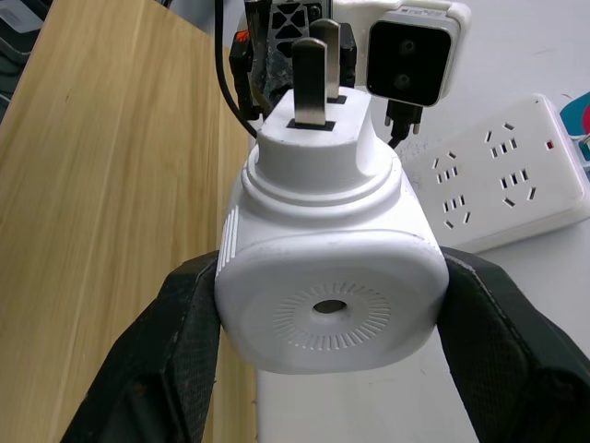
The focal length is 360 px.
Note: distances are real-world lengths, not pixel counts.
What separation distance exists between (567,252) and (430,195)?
0.318ft

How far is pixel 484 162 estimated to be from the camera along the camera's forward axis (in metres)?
0.259

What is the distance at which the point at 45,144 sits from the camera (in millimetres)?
352

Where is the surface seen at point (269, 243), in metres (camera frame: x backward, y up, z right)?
(-0.075, -0.005, -0.005)

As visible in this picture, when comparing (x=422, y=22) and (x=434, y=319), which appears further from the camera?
(x=422, y=22)

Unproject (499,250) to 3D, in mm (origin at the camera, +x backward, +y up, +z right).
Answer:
(-260, -23, 148)

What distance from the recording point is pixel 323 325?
93mm

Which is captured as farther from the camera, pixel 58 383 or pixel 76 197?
pixel 76 197

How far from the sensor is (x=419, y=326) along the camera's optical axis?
0.091 meters

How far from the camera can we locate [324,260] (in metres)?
0.074

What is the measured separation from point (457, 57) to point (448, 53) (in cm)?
1.0

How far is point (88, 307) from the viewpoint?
315 millimetres

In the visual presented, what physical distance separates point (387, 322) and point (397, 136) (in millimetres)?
173

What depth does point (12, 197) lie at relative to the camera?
1.021 ft

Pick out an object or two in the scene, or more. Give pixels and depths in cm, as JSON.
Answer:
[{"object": "mosquito repellent heater", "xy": [330, 272], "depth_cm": 7.7}]

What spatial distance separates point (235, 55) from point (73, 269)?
0.840 ft

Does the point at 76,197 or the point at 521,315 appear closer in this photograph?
the point at 521,315

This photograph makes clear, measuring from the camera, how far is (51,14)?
0.432 metres
